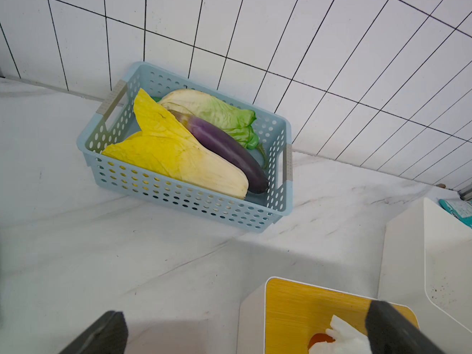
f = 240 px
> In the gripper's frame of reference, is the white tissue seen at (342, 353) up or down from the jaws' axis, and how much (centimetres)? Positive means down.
18
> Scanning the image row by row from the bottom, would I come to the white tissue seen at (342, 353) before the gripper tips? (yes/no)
yes
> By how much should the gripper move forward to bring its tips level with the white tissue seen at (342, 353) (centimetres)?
9
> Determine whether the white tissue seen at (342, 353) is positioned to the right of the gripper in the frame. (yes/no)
yes
